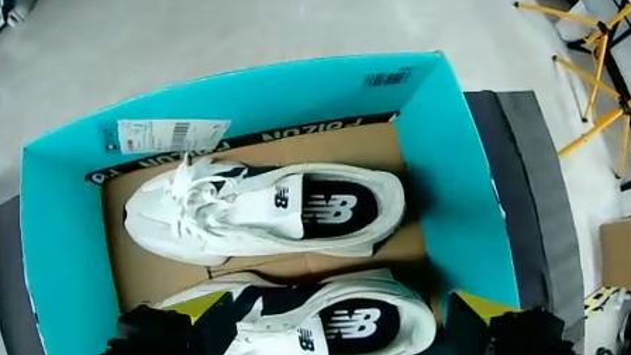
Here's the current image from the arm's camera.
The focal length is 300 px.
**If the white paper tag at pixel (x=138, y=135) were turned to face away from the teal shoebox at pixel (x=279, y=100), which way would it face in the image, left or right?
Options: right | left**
left

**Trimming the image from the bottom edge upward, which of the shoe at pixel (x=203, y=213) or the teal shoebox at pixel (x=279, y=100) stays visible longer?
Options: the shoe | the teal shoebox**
the teal shoebox

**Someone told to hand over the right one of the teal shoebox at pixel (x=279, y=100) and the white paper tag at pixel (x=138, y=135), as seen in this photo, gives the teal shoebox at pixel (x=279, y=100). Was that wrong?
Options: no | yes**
no

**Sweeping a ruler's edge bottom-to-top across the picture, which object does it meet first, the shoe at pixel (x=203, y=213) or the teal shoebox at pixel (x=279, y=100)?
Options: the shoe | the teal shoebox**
the shoe

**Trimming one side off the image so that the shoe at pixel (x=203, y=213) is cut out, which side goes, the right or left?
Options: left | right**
left

